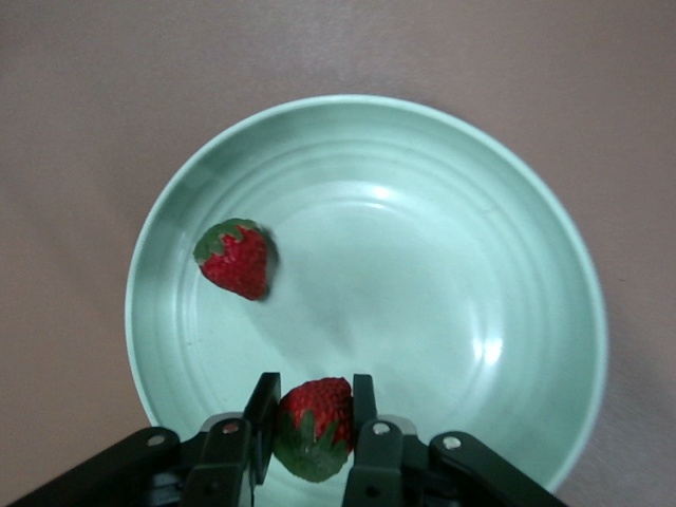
(1) Could you estimate how far the plate located at (454, 265) is from the camera? (Unit: inches) A rough figure will do. Spell it out.
Solution: seven inches
(2) What's the depth to pixel (115, 484)? (Unit: inches) A rough figure will do. Spell it out.
Solution: four inches
(3) Figure out the depth difference between pixel (17, 316) and the closer pixel (208, 274)
(Unit: inches) A rough figure will do. Spell it out.
Solution: two inches
(4) Tell me how far into the scene pixel (106, 108) sits, measured from the camera. (Unit: inches) A rough figure will do. Spell it out.
Solution: eight inches
(5) Tell me if pixel (254, 415) is beyond 10 inches from the camera. Answer yes or no.
Solution: no
(6) Range to pixel (180, 469)? (Unit: inches) A rough figure will do. Spell it out.
Solution: four inches
